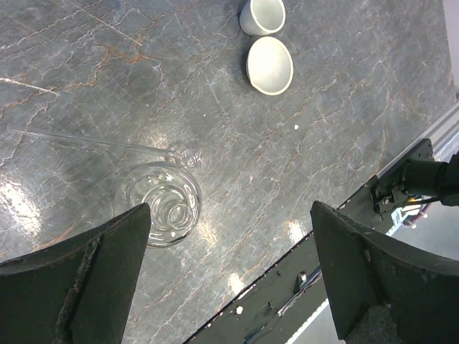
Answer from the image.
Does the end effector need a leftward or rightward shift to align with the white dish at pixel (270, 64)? right
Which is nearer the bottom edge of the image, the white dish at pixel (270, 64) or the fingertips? the fingertips
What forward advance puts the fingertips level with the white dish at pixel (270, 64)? around 0.231 m
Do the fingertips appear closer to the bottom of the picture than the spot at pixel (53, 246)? no
